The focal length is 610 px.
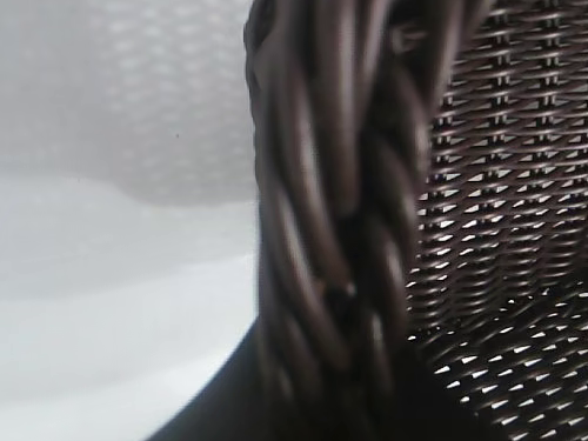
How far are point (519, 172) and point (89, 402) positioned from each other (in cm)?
19.7

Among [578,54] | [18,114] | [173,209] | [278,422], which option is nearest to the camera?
[278,422]

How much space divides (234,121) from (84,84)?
58mm

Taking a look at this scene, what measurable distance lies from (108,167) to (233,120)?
0.171ft

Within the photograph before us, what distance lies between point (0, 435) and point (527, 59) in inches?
9.64

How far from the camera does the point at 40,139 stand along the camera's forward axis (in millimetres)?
228

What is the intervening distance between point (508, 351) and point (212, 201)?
0.131 meters

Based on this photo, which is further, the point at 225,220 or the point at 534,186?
the point at 225,220

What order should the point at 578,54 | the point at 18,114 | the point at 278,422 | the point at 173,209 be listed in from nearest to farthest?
the point at 278,422 < the point at 578,54 < the point at 18,114 < the point at 173,209

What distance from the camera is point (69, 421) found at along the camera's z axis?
265mm

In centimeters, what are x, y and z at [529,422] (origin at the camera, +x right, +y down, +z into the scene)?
(7.4, 6.3, 19.1)

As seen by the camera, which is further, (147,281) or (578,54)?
(147,281)

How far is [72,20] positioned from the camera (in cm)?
22.0

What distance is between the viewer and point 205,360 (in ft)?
0.919

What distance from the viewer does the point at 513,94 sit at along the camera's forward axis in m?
0.190

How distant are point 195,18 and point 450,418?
19.6 cm

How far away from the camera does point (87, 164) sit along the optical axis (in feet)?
0.776

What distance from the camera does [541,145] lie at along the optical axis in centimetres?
19.9

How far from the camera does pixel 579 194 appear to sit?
0.686ft

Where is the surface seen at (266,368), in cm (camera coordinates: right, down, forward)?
(-0.4, 2.2, 9.0)

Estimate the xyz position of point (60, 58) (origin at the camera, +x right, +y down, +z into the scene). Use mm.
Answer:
(-84, -58, 222)

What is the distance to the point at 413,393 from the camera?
83 millimetres

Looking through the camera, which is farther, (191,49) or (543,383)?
(191,49)
